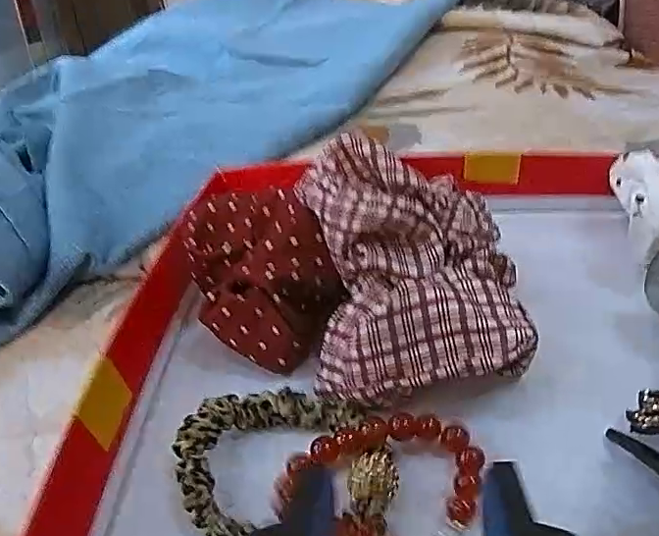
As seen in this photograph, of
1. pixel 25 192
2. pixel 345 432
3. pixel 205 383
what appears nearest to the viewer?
pixel 345 432

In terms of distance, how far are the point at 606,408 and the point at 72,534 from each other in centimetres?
15.6

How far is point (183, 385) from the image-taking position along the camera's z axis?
0.192m

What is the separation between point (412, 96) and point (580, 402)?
30.4cm

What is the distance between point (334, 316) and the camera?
0.175 meters

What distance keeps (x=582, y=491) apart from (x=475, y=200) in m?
0.109

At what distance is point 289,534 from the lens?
9.5cm

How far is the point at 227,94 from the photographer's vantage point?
0.437 m

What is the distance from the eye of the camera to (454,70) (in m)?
0.452

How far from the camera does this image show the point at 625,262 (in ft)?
0.704

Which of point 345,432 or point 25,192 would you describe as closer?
point 345,432

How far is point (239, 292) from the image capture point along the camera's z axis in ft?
0.647

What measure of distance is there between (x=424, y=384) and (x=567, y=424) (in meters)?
0.043

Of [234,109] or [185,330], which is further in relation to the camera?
[234,109]

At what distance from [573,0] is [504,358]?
1.762 feet

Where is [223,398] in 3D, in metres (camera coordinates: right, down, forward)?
(-0.032, 0.037, 0.172)

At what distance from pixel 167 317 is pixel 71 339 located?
2.22 inches

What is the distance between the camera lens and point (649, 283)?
0.178 metres

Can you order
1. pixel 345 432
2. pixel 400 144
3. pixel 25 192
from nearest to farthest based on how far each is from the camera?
pixel 345 432 < pixel 25 192 < pixel 400 144

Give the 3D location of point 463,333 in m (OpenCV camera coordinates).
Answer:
(0.036, 0.017, 0.158)

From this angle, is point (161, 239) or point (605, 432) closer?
point (605, 432)

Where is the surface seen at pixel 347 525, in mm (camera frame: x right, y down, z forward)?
(3, 63, 138)

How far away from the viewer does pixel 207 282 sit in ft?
0.700
